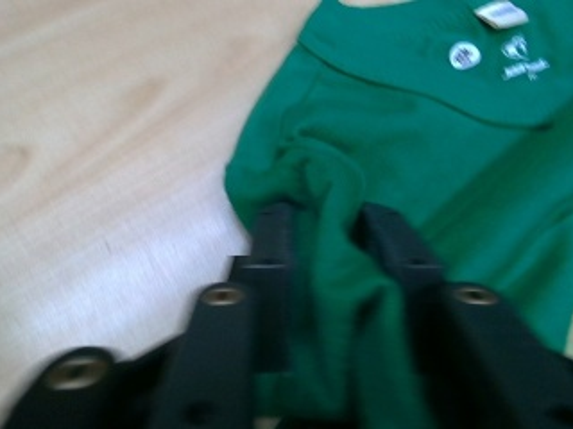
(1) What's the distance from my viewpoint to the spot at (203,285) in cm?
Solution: 11.1 cm
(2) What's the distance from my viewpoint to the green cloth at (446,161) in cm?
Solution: 11.3 cm
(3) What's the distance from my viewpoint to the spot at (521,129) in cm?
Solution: 12.2 cm
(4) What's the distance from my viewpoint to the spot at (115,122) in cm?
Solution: 13.2 cm
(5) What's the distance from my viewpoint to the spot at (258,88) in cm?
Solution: 13.4 cm
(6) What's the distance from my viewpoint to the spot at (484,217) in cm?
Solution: 10.1 cm
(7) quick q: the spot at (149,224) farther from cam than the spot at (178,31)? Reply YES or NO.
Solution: NO
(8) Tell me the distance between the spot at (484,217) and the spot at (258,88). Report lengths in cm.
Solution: 8.2 cm
